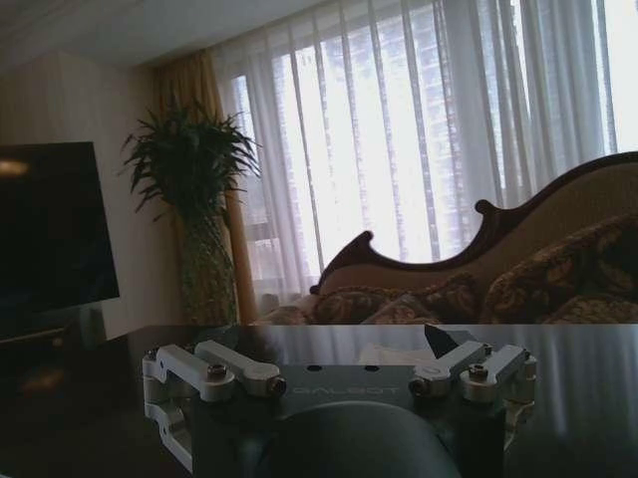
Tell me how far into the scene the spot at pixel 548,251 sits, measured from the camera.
about 140 centimetres
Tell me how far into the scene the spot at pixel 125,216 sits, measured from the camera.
about 264 centimetres
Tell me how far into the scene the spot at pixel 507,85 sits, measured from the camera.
about 209 centimetres
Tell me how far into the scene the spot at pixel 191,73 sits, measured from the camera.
about 277 centimetres
